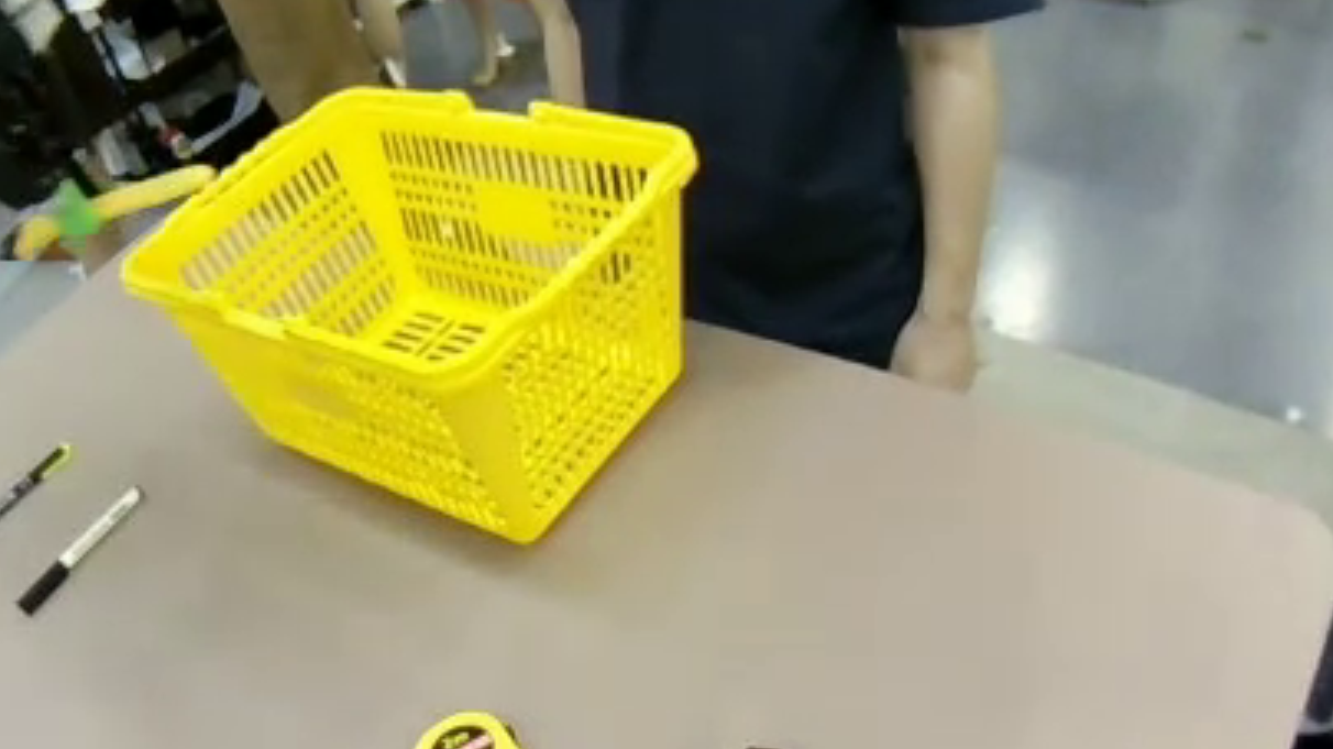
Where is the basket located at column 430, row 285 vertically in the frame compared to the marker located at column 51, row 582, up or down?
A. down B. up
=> B
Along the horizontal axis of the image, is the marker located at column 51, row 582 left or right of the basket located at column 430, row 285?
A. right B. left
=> B
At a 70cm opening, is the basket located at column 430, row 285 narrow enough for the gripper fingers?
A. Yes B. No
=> A
